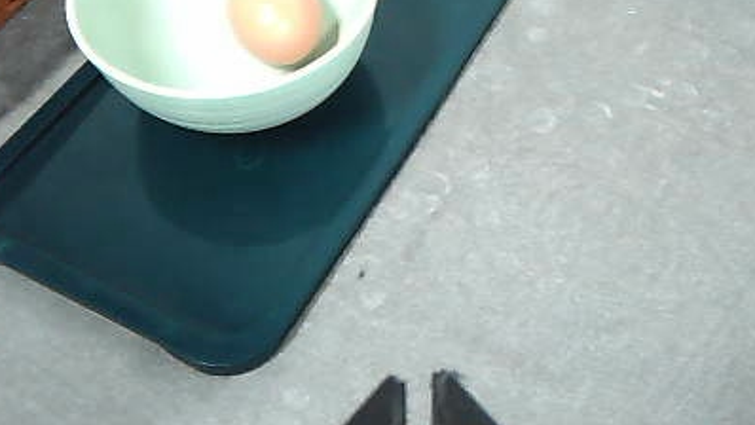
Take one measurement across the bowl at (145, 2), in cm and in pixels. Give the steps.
True span ≈ 12.8 cm
Edges: (67, 7), (374, 7)
Apparent span = 374 - 67 = 307 px
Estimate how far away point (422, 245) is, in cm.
37.1
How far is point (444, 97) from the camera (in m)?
0.414
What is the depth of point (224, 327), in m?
0.345
